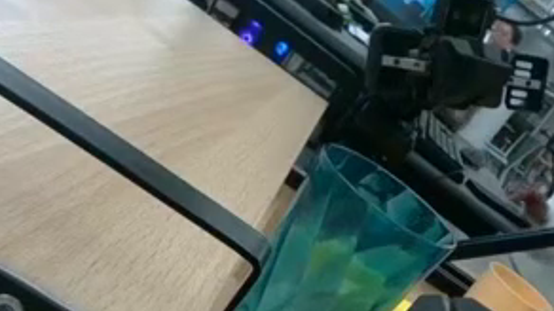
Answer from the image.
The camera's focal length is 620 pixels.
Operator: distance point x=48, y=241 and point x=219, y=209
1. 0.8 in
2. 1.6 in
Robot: 2.
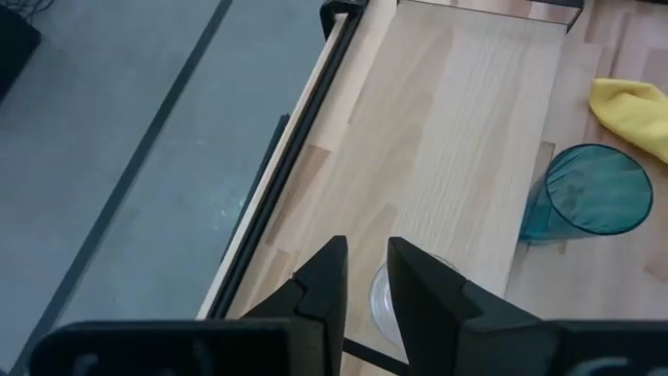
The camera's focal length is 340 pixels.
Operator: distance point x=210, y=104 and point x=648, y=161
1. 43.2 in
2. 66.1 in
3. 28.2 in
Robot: 2.
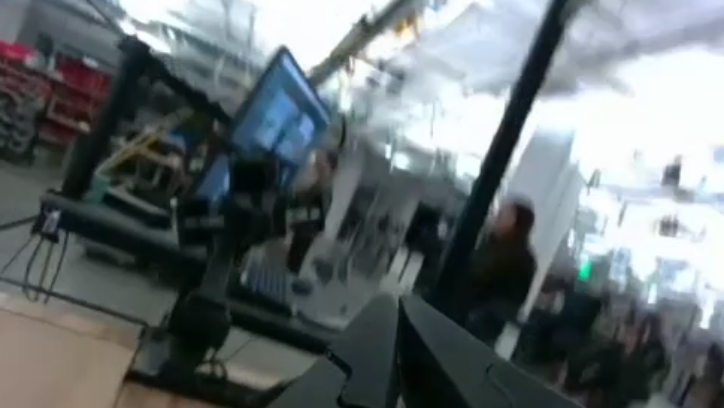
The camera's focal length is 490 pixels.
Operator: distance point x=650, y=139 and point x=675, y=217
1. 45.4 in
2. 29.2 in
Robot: 2.
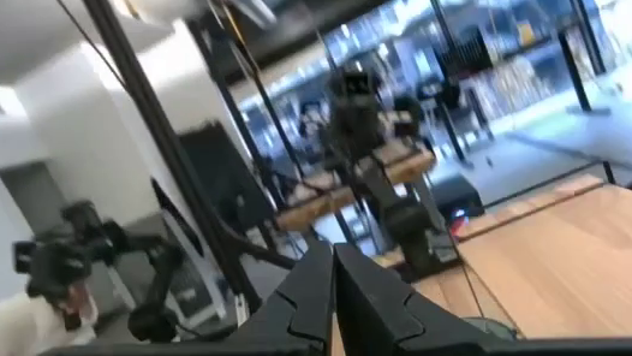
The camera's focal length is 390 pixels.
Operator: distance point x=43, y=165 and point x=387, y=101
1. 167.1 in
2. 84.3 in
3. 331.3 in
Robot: 1.
